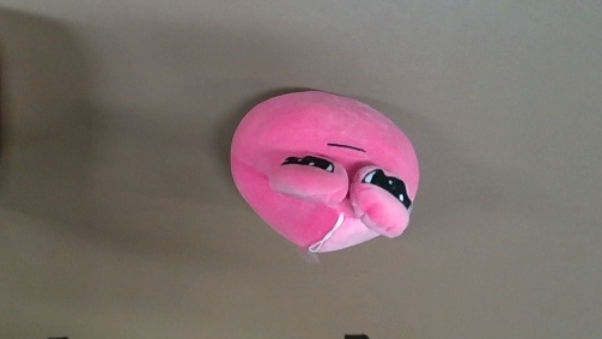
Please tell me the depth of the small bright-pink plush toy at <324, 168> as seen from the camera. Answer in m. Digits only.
0.362
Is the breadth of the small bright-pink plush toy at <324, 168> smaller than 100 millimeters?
no
